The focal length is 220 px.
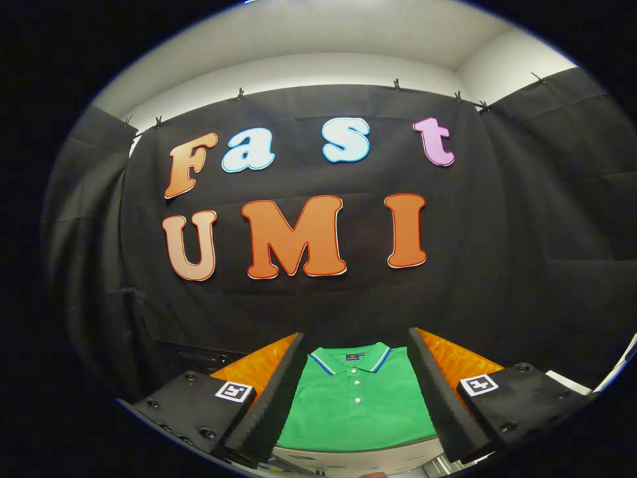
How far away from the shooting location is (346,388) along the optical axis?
0.304 metres

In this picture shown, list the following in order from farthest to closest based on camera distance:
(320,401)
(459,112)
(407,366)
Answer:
(459,112) > (407,366) > (320,401)

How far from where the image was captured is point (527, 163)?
1.887ft

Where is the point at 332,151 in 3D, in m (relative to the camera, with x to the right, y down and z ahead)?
(0.045, -0.426, 0.851)

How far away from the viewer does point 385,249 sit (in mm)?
814

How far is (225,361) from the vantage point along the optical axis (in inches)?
19.45

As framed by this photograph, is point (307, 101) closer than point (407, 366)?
No

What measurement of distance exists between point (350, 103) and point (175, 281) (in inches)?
51.66

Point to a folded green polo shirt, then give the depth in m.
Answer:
(355, 408), 0.243 m

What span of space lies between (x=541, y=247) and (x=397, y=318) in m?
0.742

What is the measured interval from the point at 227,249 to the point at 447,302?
0.982 m

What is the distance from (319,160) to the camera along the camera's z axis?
0.853 meters

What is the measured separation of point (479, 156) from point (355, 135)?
620 millimetres

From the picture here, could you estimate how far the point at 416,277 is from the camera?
2.644 feet

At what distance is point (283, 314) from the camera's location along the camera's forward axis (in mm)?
848

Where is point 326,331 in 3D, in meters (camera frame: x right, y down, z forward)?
(0.022, 0.442, 0.834)

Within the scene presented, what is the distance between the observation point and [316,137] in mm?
865

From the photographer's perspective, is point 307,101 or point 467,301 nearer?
point 467,301
